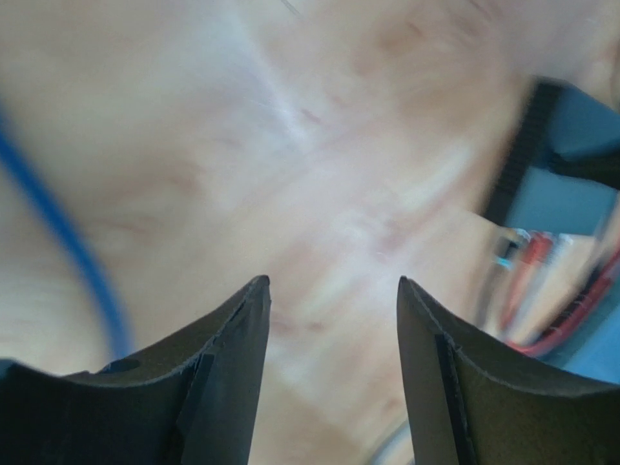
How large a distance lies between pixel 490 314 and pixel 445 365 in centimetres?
31.2

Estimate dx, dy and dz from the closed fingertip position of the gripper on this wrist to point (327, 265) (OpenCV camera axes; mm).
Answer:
(2, -2, 90)

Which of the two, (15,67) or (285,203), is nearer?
(15,67)

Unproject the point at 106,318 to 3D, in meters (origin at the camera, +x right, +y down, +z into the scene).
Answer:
(-0.089, 0.038, 0.188)

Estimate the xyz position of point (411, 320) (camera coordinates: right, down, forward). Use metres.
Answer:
(0.029, 0.025, 0.117)

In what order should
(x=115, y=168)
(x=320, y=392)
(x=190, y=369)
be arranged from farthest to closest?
1. (x=320, y=392)
2. (x=115, y=168)
3. (x=190, y=369)

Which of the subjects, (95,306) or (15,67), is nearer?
(15,67)

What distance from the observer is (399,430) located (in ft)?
1.20

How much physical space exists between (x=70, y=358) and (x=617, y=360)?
2.406 ft

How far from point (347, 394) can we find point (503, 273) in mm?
163

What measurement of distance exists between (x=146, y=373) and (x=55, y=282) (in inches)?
5.01

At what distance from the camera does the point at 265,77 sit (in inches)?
6.96

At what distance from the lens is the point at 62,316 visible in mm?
178

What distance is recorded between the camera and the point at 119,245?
0.18 meters

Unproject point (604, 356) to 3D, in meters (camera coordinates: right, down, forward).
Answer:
(0.422, 0.178, 0.569)

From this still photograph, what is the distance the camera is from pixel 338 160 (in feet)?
0.69

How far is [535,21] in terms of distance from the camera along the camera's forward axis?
23.8 centimetres

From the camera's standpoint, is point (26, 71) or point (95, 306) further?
point (95, 306)

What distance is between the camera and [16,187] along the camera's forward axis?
0.497 feet

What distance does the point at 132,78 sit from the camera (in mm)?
154

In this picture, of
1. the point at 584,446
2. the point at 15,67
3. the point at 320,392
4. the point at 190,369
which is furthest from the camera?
the point at 320,392

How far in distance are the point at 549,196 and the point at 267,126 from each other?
0.708 feet

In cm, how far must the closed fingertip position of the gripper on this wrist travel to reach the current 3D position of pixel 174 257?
8.1

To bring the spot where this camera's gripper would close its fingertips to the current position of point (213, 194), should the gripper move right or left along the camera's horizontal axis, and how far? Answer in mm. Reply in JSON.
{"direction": "left", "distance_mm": 51}

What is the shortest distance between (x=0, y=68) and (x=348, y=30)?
129 millimetres

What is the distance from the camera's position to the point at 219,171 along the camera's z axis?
0.18 metres

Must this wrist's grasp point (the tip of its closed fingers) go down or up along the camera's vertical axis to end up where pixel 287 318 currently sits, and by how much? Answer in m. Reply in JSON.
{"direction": "down", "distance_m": 0.029}
